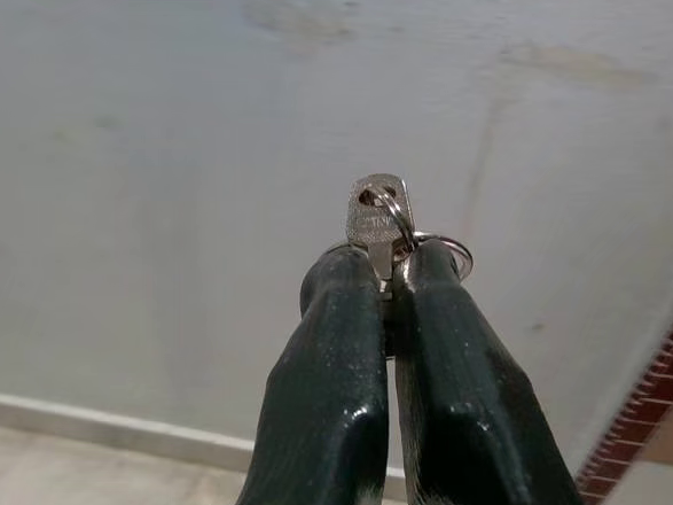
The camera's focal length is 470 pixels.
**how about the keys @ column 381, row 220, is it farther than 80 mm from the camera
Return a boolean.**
True

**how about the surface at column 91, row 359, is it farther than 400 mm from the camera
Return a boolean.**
True

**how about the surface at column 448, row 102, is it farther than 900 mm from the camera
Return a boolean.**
False

